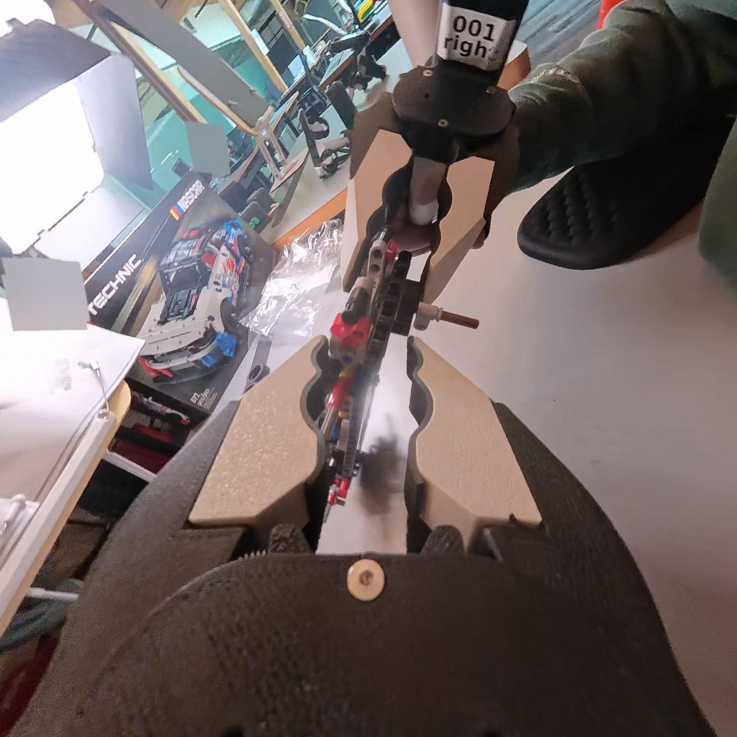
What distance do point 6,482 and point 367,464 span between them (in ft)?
1.145

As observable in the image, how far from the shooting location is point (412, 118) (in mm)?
182

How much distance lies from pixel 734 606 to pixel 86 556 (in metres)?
2.730

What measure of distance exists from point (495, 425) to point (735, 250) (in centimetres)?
25.2

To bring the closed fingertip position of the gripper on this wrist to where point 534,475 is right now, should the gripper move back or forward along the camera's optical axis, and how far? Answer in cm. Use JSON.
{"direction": "back", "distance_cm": 8.0}

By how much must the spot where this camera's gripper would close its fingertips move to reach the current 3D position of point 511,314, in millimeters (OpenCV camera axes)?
(144, -40, 159)

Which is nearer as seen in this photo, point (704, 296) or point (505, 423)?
point (505, 423)

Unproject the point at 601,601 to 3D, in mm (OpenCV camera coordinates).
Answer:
(39, 39, 51)

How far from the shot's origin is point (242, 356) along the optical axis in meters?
0.633

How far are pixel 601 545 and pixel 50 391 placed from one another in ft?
1.690

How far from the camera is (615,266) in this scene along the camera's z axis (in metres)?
0.274

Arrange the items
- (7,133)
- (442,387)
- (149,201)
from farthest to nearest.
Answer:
(149,201) → (7,133) → (442,387)

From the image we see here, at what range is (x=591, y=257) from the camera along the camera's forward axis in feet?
0.914

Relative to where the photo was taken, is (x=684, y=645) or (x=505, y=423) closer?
(x=505, y=423)

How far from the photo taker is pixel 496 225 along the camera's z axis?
1.299ft

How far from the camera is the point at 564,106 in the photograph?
0.244 m

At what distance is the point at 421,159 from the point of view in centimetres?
20.1

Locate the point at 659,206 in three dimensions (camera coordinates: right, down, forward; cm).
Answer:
(24.4, -13.6, 26.0)

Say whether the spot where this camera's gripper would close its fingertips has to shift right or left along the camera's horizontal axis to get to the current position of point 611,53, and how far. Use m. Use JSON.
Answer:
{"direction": "right", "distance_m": 0.190}

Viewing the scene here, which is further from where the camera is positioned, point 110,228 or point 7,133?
point 110,228

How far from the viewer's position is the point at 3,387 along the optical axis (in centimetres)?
34.2

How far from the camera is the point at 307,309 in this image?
55.8 centimetres

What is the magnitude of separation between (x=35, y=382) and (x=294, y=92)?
6.258 meters

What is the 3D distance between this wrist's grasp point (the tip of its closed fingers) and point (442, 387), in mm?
61

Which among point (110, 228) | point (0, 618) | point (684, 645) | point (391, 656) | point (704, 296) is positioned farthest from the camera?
point (110, 228)

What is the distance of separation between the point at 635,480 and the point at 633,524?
27 millimetres

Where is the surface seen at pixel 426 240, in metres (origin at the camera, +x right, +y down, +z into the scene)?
(0.045, -0.098, 0.238)
